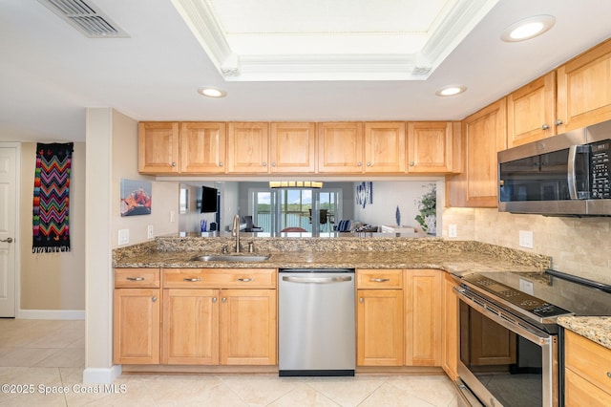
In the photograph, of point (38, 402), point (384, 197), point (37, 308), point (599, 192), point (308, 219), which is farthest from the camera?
point (308, 219)

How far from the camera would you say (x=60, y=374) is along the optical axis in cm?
244

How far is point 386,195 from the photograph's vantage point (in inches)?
253

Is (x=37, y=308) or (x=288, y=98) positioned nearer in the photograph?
(x=288, y=98)

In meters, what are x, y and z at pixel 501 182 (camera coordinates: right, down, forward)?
(1.23, -0.13, 1.90)

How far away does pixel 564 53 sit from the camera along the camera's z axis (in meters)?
1.51

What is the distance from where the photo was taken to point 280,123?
2674 mm

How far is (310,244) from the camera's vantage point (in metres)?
2.88

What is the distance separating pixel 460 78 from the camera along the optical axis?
5.97 feet

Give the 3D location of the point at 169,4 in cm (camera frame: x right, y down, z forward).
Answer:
(-52, -76, 117)

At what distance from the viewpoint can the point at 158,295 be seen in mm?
2352

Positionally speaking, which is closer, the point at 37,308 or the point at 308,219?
the point at 37,308

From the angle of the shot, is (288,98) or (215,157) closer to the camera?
(288,98)

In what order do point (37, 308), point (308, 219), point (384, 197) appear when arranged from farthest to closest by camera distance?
point (308, 219) → point (384, 197) → point (37, 308)

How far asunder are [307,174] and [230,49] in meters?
1.29

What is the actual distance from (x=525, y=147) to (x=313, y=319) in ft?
5.82

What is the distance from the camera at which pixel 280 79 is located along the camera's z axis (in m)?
1.83

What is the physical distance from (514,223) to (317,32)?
2.00m

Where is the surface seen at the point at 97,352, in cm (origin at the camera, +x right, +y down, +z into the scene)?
(-160, 114, 234)

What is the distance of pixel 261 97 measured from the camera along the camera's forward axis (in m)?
2.13

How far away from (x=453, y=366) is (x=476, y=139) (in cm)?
171

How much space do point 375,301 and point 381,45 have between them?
1767mm

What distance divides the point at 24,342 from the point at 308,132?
11.4 feet
